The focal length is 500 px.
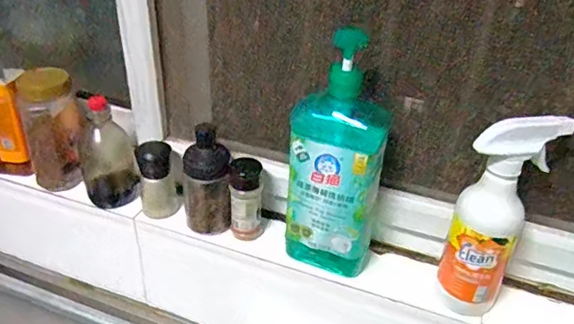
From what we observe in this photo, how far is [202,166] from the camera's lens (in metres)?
0.611

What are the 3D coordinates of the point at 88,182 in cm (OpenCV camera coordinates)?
(-26.9, 2.8, 68.3)

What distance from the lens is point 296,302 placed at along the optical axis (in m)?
0.689

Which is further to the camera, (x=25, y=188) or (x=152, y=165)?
(x=25, y=188)

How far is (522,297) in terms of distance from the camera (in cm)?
58.7

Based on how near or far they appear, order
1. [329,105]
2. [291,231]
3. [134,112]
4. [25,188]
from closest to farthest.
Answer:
[329,105]
[291,231]
[134,112]
[25,188]

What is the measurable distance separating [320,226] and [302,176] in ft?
0.211

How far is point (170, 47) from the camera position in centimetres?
63.8

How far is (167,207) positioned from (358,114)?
0.983ft

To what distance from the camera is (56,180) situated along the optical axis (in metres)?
0.708

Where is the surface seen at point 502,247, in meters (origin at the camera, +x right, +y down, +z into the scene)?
(0.213, 0.084, 0.498)

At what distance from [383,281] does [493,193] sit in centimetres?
17.7

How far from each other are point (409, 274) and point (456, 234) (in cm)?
10.4

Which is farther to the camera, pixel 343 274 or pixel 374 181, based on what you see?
pixel 343 274

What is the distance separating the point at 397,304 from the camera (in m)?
0.582

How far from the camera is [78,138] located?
67.1 centimetres

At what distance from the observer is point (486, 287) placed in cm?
52.2

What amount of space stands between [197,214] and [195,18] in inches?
9.67

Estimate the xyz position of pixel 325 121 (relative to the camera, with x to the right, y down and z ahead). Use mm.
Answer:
(40, -42, 523)

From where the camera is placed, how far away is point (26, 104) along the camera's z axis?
0.651 m

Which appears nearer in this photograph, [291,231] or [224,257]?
[291,231]

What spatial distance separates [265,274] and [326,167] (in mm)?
237

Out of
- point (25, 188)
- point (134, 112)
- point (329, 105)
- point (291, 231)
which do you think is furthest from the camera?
point (25, 188)
